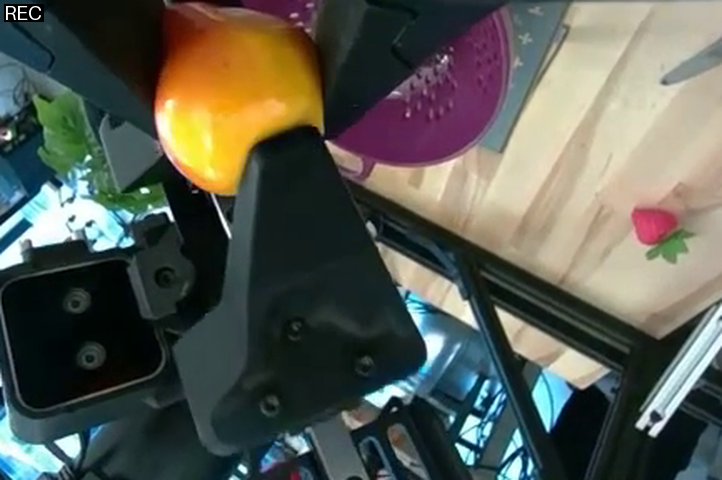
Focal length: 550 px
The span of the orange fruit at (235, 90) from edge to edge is 27 millimetres.
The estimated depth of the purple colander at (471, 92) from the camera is 264 millimetres.
